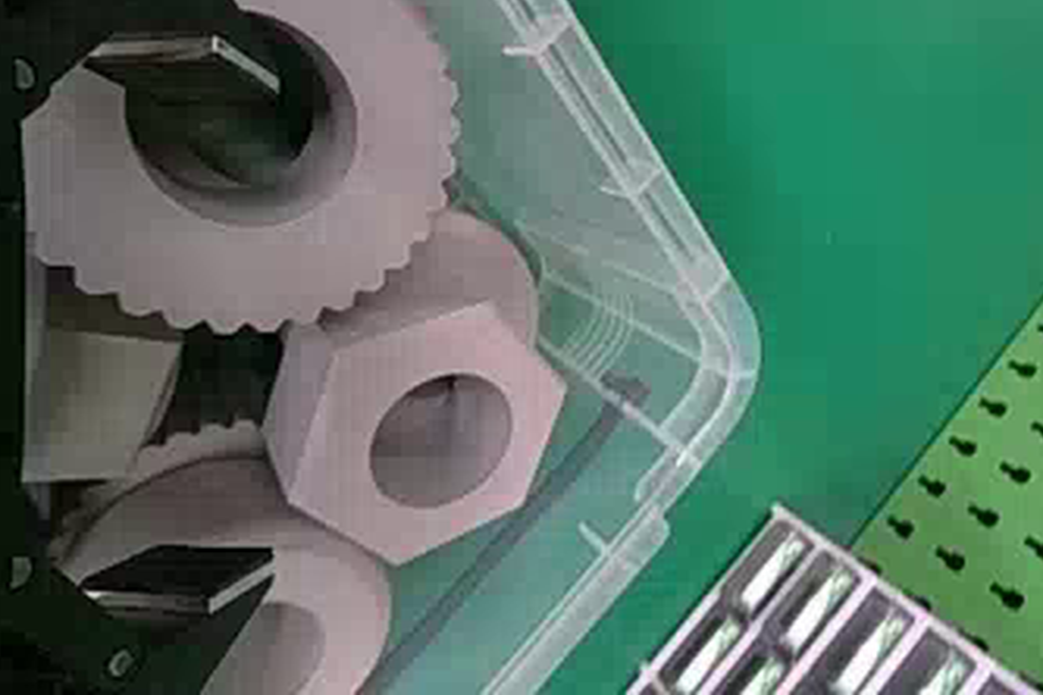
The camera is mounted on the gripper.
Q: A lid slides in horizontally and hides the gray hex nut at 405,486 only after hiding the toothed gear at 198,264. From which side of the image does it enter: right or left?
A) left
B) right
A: A
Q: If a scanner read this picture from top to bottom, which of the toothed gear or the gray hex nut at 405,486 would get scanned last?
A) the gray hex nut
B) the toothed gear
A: A
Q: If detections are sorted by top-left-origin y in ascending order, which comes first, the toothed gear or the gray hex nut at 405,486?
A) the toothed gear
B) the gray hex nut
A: A
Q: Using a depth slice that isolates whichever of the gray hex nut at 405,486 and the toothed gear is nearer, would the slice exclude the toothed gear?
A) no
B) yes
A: A
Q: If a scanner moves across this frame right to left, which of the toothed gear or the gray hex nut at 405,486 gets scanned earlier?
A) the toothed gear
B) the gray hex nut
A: B
